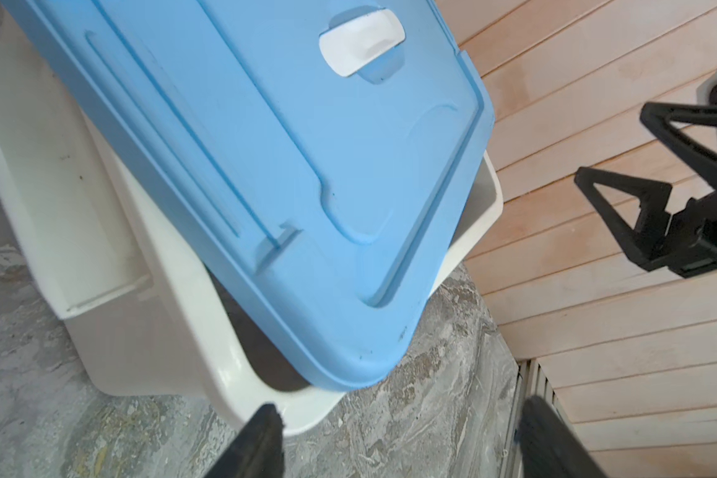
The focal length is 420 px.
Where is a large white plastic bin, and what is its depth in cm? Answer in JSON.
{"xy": [121, 277], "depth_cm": 14.4}
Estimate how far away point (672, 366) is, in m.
0.682
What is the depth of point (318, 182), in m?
0.184
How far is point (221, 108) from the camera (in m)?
0.156
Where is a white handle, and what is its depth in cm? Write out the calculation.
Location: (369, 34)
Edge pixels: (350, 20), (373, 59)
Apparent size = √((373 − 350)² + (59 − 20)²) = 45 px
True size ≈ 2.6 cm
Distance = focal length × true size / apparent size = 420 × 2.6 / 45 = 24.3 cm
